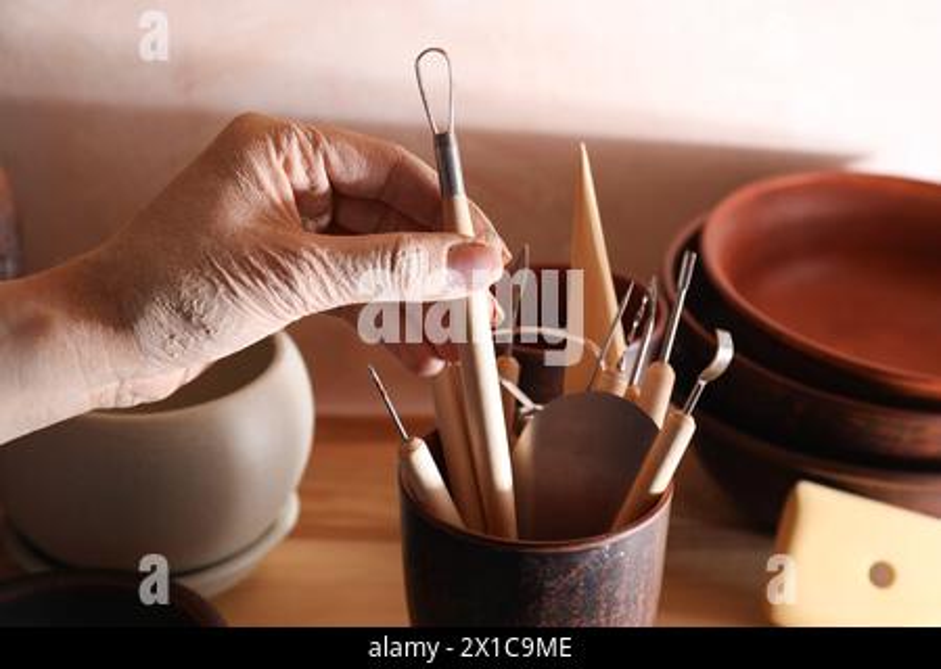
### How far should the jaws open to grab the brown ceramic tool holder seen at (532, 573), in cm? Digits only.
8.9

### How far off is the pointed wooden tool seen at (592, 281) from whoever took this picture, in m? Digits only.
0.690

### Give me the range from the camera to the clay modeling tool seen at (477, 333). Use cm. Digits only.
57.3

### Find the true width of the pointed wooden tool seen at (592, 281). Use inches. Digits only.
0.7

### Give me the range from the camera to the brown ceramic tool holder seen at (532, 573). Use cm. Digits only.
57.6

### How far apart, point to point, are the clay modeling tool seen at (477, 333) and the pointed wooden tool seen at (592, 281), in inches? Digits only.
5.0

